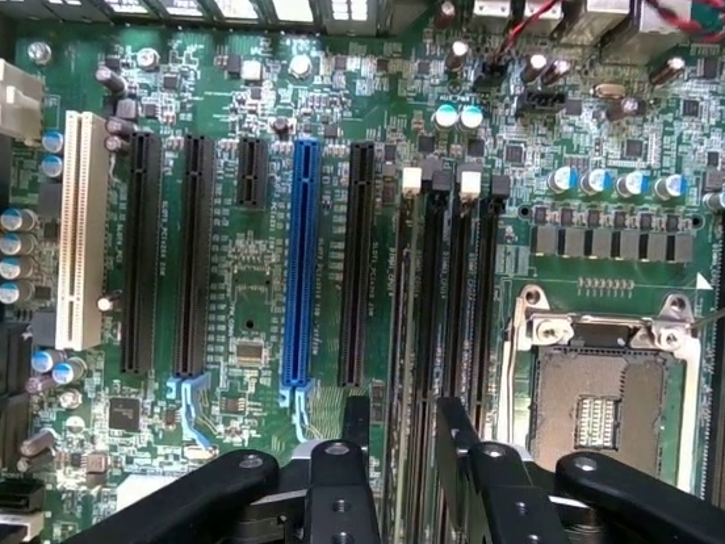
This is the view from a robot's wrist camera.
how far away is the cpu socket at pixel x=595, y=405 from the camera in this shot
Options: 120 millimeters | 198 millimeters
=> 198 millimeters
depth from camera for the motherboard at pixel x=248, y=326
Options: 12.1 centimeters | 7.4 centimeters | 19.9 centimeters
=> 19.9 centimeters
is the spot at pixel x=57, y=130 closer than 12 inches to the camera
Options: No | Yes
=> Yes
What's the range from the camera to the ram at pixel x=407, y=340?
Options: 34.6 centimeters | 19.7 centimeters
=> 19.7 centimeters
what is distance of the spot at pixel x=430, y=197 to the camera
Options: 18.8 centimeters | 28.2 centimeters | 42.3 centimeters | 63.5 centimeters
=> 18.8 centimeters
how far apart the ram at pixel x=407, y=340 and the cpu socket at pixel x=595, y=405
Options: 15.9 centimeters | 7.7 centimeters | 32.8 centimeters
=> 7.7 centimeters
